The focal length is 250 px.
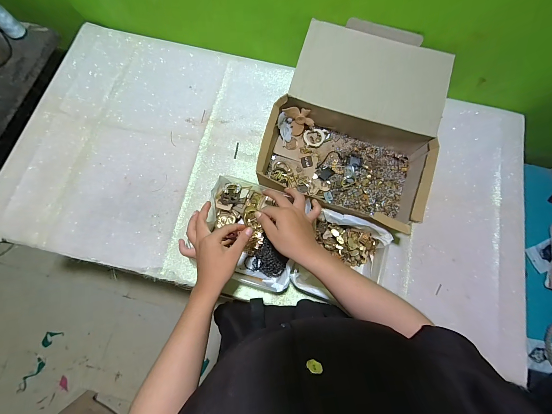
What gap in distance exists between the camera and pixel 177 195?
581 mm

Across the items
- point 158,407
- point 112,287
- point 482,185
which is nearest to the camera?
point 158,407

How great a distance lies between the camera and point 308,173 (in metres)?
0.583

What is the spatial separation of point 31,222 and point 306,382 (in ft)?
2.206

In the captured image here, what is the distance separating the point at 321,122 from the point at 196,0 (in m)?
0.393

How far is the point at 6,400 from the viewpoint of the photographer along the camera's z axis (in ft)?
3.543

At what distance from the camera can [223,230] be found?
1.353ft

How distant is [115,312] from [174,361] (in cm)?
109.3

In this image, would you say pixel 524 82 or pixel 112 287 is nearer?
pixel 524 82

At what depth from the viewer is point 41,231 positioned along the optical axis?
1.814 feet

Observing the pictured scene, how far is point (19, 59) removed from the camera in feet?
2.171

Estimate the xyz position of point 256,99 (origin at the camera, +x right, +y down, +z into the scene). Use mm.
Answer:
(-51, -277, 651)

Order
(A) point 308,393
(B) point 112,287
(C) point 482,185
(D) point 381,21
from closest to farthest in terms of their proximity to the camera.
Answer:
(A) point 308,393, (D) point 381,21, (C) point 482,185, (B) point 112,287

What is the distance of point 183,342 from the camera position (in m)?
0.348

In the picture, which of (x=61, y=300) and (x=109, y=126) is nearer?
(x=109, y=126)

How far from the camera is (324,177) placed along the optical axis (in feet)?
1.884

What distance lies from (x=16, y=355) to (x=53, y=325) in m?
0.174

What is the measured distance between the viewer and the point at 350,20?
0.513m

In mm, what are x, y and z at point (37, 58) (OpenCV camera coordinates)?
(-638, -398, 674)

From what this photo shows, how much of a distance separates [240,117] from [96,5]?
449 mm

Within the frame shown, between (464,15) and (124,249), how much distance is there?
2.670ft

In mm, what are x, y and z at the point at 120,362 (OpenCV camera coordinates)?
(-711, 714, 1152)

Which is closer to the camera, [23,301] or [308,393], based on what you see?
[308,393]
